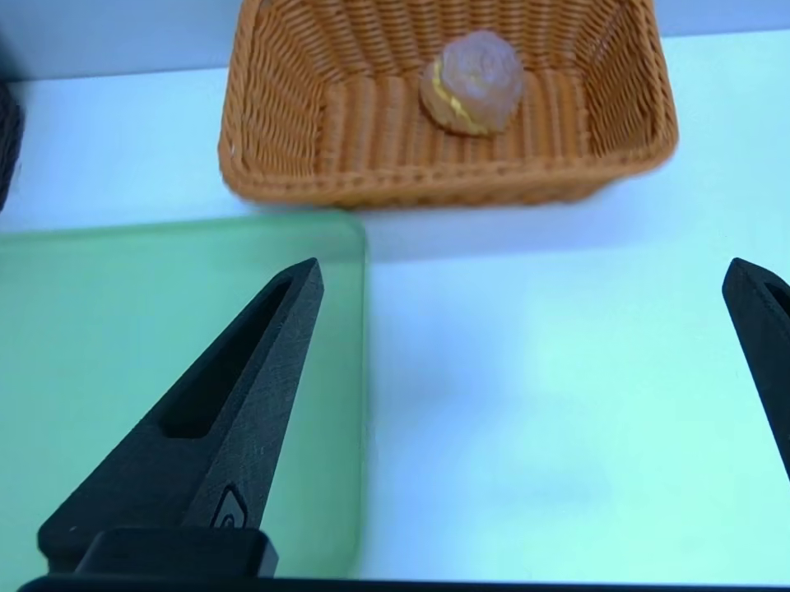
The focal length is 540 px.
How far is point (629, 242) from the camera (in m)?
0.409
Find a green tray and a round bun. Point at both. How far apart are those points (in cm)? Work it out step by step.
Green tray: pixel (88, 311), depth ≈ 40.4 cm
Round bun: pixel (472, 83), depth ≈ 39.4 cm
Difference across the image ≈ 33.8 cm
Depth difference = 40.4 - 39.4 = 1.0 cm
Straight-line distance = √(difference across the image² + depth difference²) = √(33.8² + 1.0²) = 33.8 cm
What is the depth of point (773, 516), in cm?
33.4
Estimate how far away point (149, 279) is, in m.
0.412
